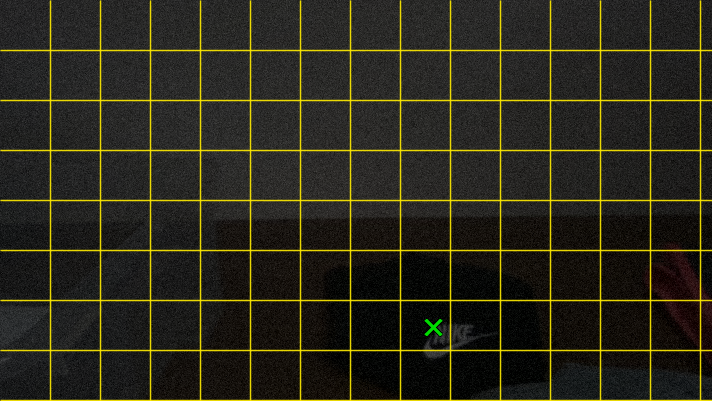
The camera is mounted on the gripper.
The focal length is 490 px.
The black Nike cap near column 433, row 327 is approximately 159 mm in width.
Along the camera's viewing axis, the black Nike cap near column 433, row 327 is 356 mm out.
